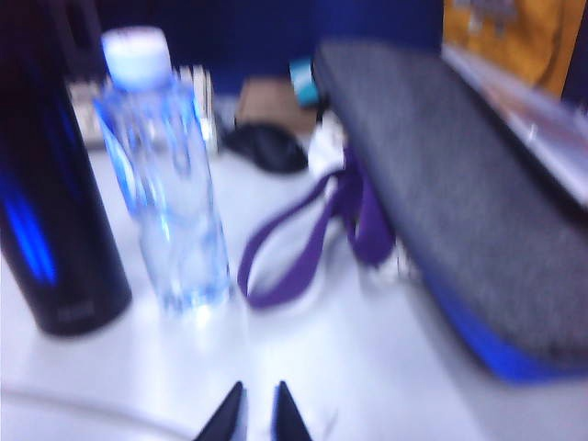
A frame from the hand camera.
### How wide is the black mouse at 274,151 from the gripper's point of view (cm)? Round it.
5

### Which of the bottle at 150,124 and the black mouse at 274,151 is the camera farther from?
black mouse

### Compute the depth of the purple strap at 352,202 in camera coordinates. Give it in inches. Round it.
14

